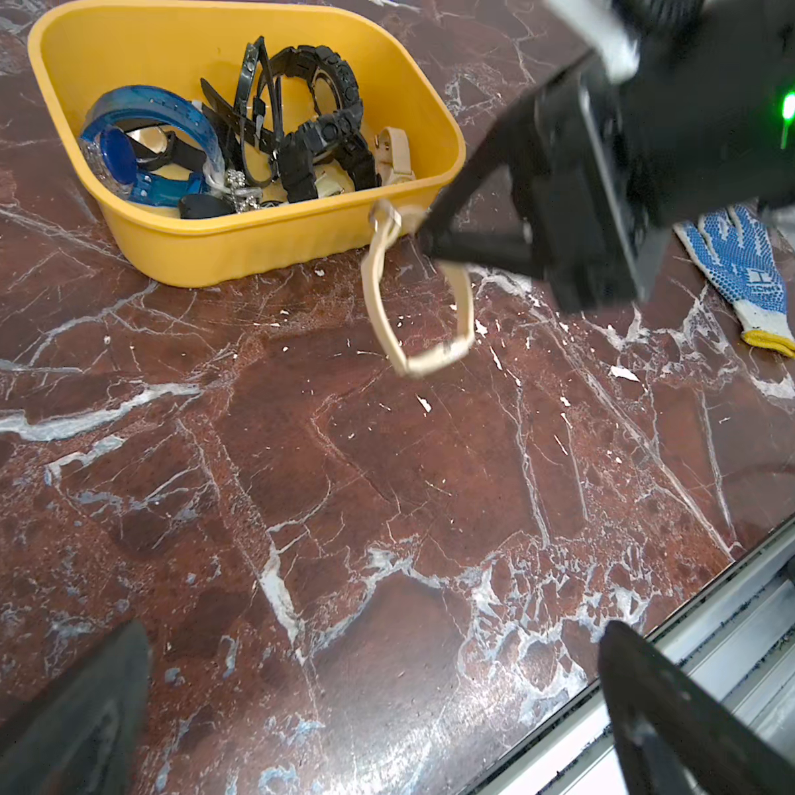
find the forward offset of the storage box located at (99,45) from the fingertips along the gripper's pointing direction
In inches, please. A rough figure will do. It's 10 inches.
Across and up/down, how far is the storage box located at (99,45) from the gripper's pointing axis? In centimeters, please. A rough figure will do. Move 17 centimeters to the left and 14 centimeters up.
